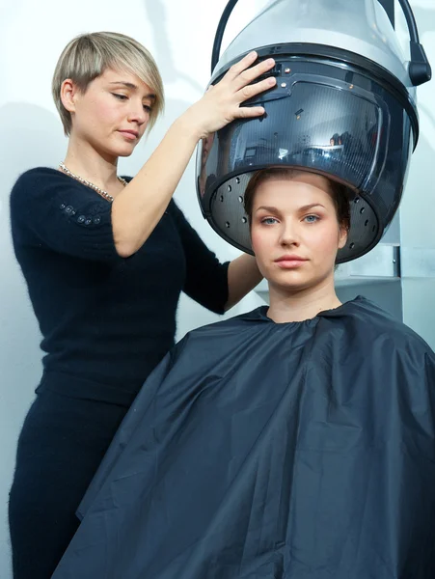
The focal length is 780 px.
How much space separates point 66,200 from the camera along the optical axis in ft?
4.59

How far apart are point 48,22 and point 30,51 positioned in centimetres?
12

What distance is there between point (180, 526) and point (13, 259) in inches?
50.3

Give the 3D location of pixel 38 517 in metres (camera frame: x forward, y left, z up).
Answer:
(1.39, 0.32, -0.41)

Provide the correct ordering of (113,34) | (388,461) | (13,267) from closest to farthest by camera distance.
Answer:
(388,461) → (113,34) → (13,267)

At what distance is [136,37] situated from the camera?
8.42 ft

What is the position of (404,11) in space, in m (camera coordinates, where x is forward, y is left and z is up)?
(1.45, -0.35, 0.52)

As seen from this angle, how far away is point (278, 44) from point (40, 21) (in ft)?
4.22

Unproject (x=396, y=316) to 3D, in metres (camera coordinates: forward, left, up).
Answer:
(2.26, -0.52, -0.08)

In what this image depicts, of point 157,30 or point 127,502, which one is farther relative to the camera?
point 157,30

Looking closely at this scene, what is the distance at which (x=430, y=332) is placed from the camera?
2262 mm

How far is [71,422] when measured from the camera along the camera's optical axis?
1419mm

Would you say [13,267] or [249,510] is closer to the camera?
[249,510]

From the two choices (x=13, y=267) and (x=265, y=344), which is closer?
(x=265, y=344)

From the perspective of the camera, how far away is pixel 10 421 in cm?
227

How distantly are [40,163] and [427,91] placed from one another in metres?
1.20

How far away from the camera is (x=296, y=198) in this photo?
1392 millimetres

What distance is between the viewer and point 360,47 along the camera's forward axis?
4.19 ft

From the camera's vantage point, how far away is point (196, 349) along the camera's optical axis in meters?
1.49

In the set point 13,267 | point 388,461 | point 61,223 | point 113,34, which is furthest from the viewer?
point 13,267

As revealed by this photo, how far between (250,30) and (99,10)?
4.12ft

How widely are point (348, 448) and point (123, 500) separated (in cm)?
40

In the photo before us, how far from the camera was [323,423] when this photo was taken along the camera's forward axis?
1.23 metres
